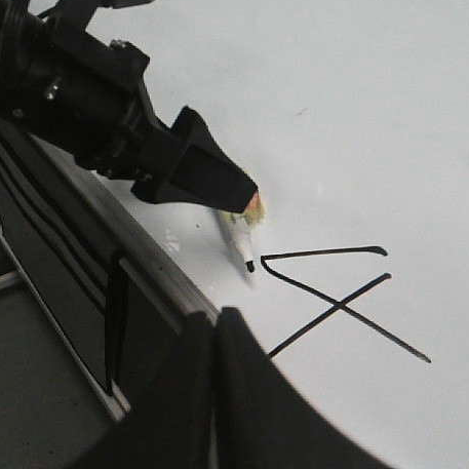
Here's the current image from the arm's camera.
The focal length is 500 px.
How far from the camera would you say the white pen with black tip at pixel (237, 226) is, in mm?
about 357 mm
